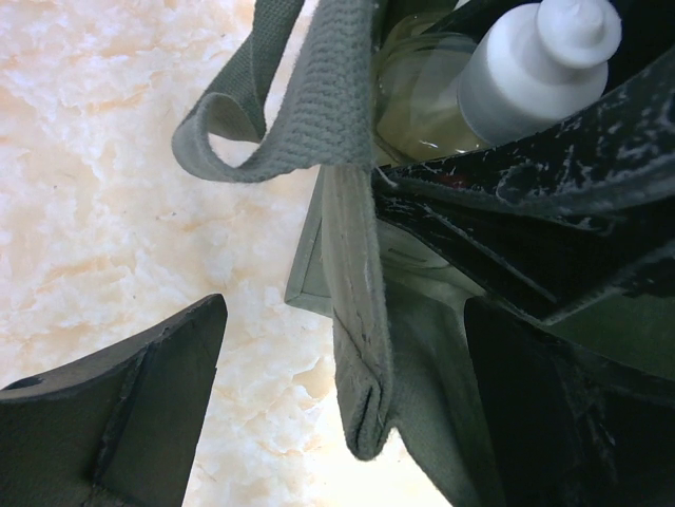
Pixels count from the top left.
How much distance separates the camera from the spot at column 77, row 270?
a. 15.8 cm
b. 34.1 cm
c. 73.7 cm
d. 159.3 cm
b
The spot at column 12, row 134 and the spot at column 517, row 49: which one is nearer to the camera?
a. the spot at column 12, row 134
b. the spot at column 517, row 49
b
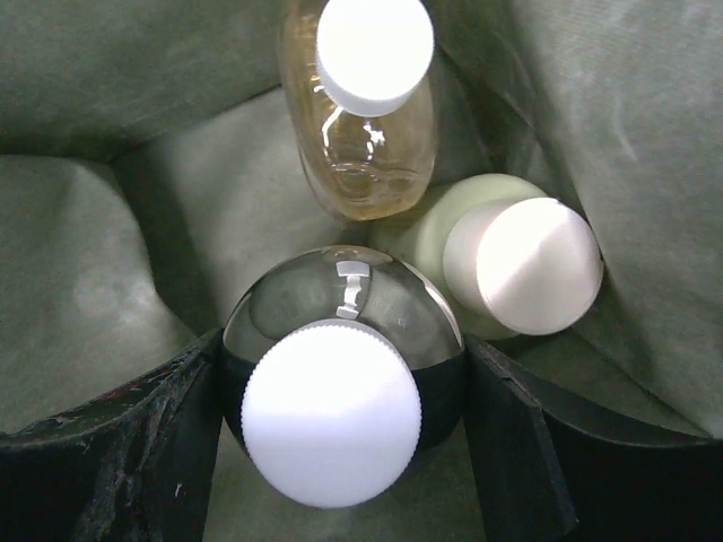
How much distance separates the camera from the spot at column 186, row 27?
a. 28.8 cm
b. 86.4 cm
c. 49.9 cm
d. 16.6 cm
d
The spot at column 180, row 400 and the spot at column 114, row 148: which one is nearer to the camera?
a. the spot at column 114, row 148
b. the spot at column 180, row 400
b
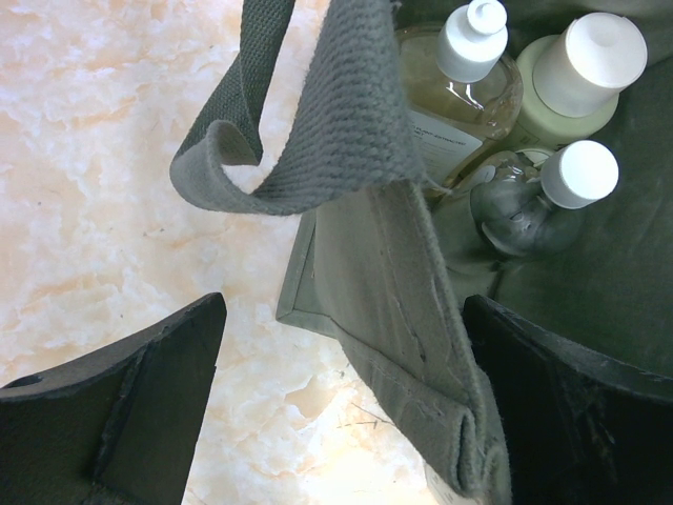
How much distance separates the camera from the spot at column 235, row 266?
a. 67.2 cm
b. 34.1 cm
b
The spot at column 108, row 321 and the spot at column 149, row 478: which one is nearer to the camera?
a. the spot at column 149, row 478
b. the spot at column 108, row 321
a
